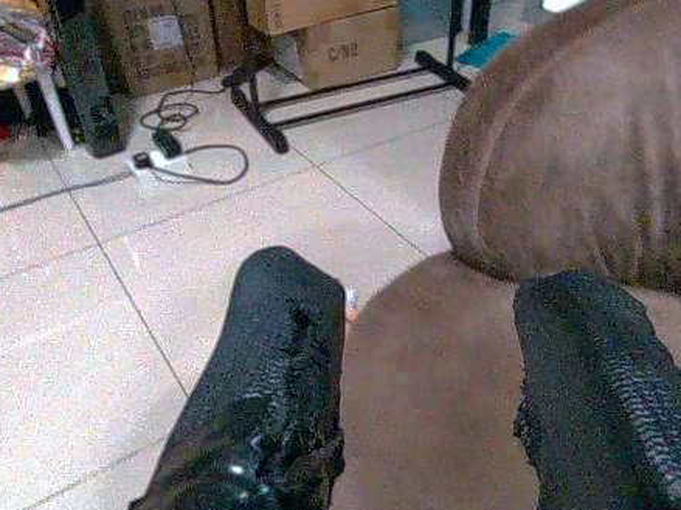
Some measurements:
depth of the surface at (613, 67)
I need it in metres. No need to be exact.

0.61

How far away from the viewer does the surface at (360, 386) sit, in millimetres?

607

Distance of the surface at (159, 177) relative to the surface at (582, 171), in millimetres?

1194

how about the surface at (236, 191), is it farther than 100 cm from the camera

yes

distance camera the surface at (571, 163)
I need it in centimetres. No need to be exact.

63

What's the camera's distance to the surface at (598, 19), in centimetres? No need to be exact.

62

